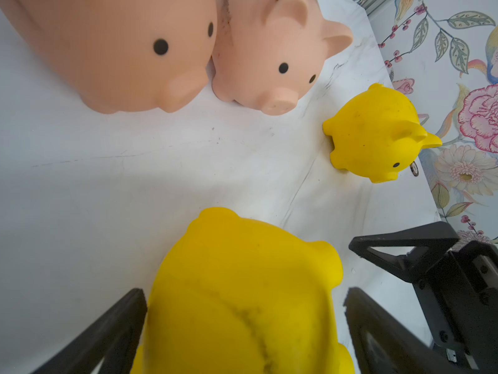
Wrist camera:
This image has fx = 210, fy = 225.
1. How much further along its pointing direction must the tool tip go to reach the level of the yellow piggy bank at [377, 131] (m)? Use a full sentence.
The gripper's remaining advance to be level with the yellow piggy bank at [377, 131] is 0.185m.
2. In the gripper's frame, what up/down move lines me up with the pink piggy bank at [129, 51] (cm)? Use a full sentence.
The TCP, moving up or down in the end effector's frame to center on the pink piggy bank at [129, 51], needs to go 9.5cm up.
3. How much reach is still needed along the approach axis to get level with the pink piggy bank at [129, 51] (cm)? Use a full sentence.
The approach-axis offset between the TCP and the pink piggy bank at [129, 51] is 4.9cm.
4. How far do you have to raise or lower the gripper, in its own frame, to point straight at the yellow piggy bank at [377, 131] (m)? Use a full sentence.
For the arm to point straight at the yellow piggy bank at [377, 131], its up/down shift in the gripper frame is 0.026m up.
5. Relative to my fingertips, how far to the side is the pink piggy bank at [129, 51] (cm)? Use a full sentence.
The side offset from the fingertips to the pink piggy bank at [129, 51] works out to 5.4cm left.
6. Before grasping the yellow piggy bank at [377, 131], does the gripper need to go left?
No
